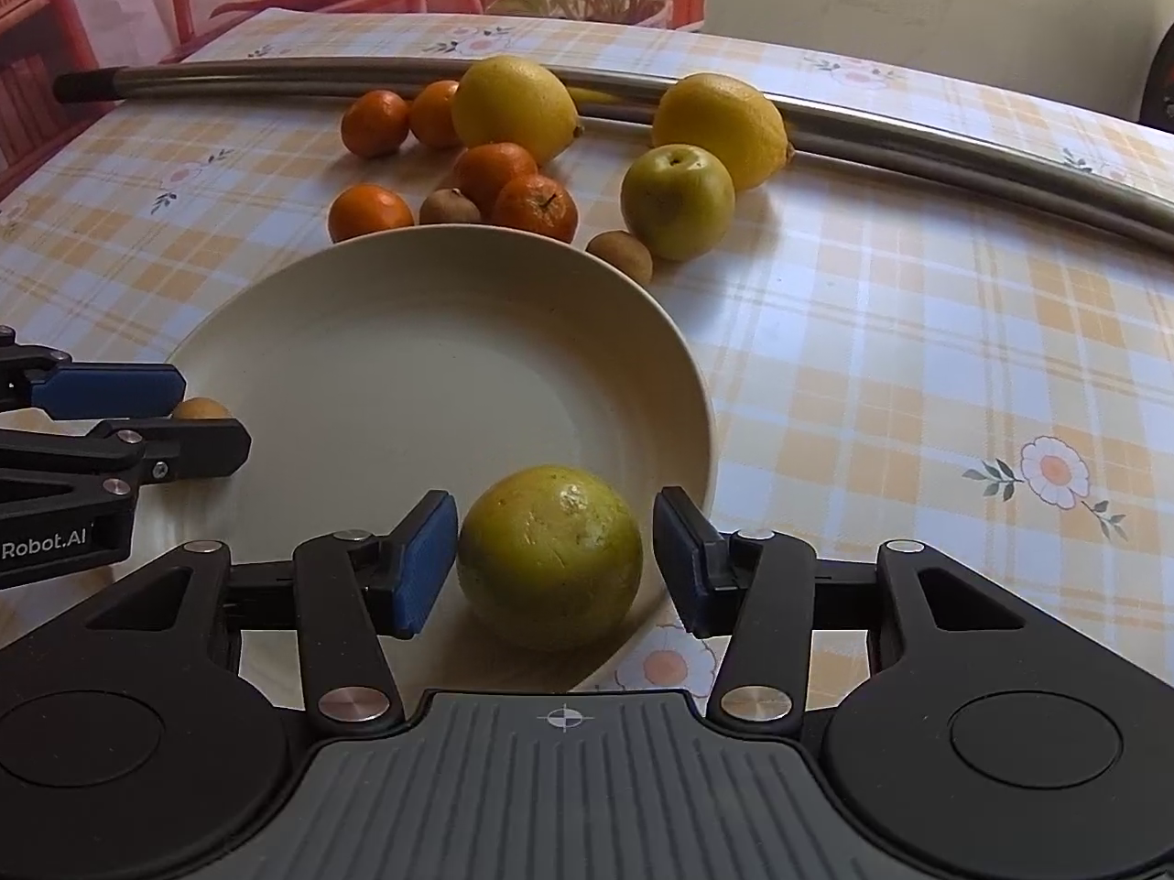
[INFO] width of the green apple seen at (677,197) (centimetres): 4
[INFO] the green apple seen at (677,197) or the green-yellow round fruit seen at (508,98) farther away: green-yellow round fruit
